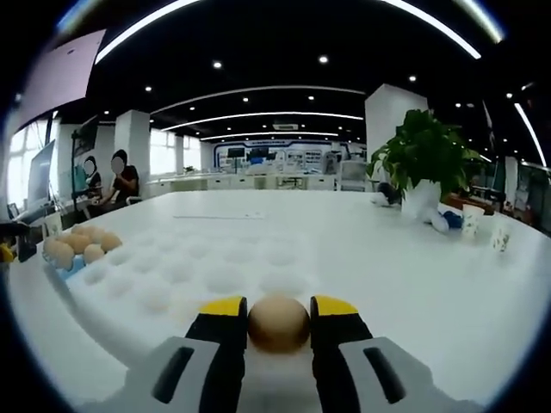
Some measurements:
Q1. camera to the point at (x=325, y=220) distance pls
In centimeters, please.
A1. 45.6 centimeters

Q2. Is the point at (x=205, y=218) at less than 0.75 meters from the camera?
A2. yes

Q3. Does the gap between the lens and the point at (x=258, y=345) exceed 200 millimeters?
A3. no

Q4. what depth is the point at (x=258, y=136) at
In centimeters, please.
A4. 544.5 centimeters

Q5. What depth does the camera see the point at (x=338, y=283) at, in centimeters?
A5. 20.0 centimeters

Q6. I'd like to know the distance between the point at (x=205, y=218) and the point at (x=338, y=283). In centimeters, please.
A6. 40.0 centimeters

